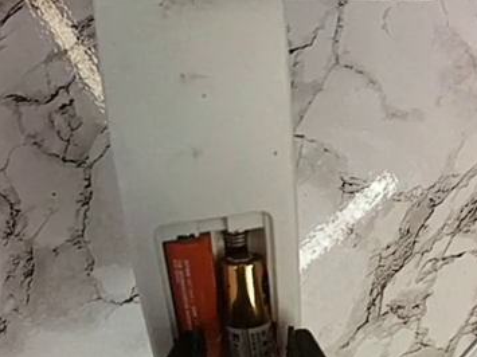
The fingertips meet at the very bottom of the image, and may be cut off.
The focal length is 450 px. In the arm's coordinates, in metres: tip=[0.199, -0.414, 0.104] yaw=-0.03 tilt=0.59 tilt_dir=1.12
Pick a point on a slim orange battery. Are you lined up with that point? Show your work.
Slim orange battery: at (190, 259)
Going straight down, the gripper lands at: (246, 349)
Gap right in the picture ≈ -0.013 m
Gap up in the picture ≈ 0.023 m
Picture right, in the arm's axes = (cos(yaw), sin(yaw)) = (cos(-0.03), sin(-0.03)) = (1.000, -0.030)
Picture up, in the arm's axes = (-sin(yaw), cos(yaw)) = (0.030, 1.000)
Move = gap right × picture right + gap up × picture up = -0.013 × (1.000, -0.030) + 0.023 × (0.030, 1.000) = (-0.012, 0.023) m
Goal = tip + move = (0.199, -0.414) + (-0.012, 0.023) = (0.187, -0.391) m
Distance to move = √((-0.012)² + 0.023²) = 0.026 m
Lined up (within 0.02 m)? 0.026 ≥ 0.02, so no
